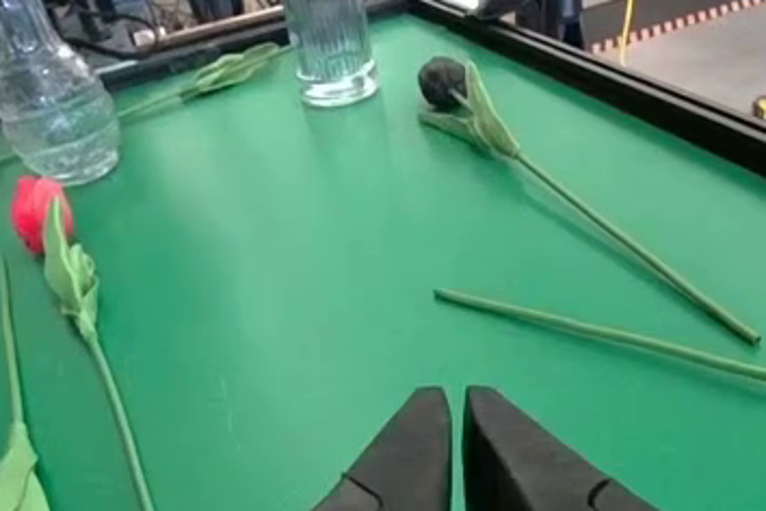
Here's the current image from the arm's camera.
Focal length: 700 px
[request] How far off is the thin green stem at (94,343) from whoever took this picture? Measure in millimetres.
[reply] 334 mm
[request] Relative to where the hand is now, is the thin green stem at (94,343) left or right?
[reply] Left
